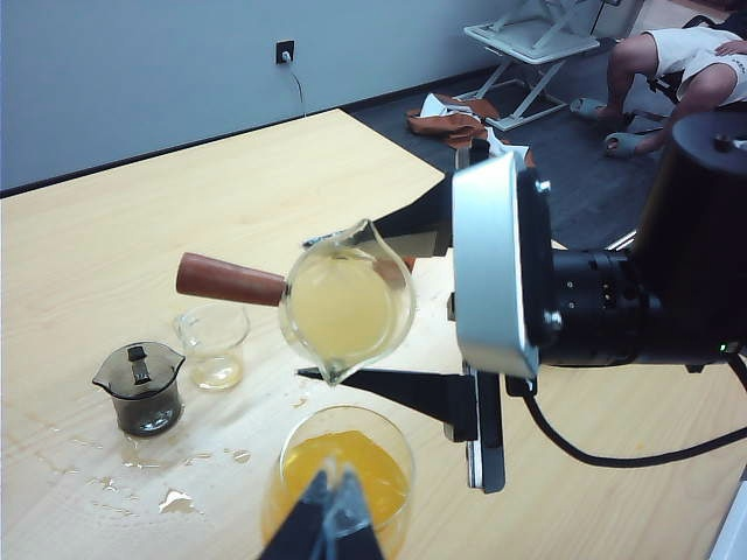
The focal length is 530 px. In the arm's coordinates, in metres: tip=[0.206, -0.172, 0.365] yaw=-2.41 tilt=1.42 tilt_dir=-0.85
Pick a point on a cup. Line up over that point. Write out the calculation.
Cup: at (347, 306)
Going straight down, the gripper lands: below the picture
Offset right in the picture ≈ -0.003 m
Offset up in the picture ≈ 0.133 m
Picture right, in the arm's axes = (cos(yaw), sin(yaw)) = (cos(-2.41), sin(-2.41)) = (-0.744, -0.668)
Picture up, in the arm's axes = (-sin(yaw), cos(yaw)) = (0.668, -0.744)
Move = offset right × picture right + offset up × picture up = -0.003 × (-0.744, -0.668) + 0.133 × (0.668, -0.744) = (0.091, -0.097) m
New position = tip + move = (0.206, -0.172) + (0.091, -0.097) = (0.297, -0.269) m
Length of the move = √(0.091² + (-0.097)²) = 0.133 m
Lined up already (within 0.02 m)? 0.133 ≥ 0.02, so no
